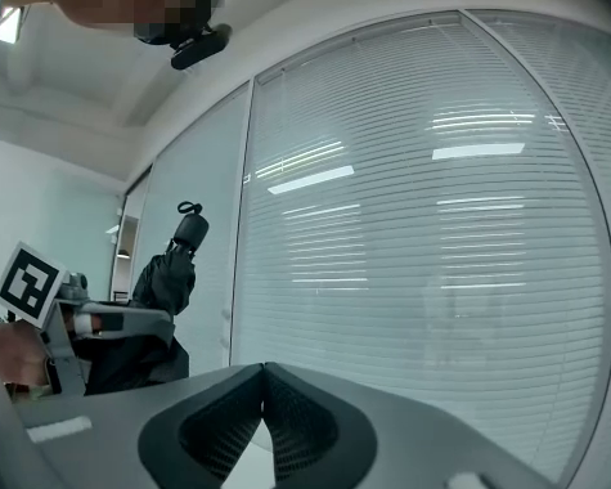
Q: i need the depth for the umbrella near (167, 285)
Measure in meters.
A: 0.20 meters
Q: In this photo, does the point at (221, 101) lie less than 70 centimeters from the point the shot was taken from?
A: no
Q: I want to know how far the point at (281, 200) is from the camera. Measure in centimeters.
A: 73 centimeters
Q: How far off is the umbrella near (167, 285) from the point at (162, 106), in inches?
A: 129 inches
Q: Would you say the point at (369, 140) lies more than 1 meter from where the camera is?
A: no
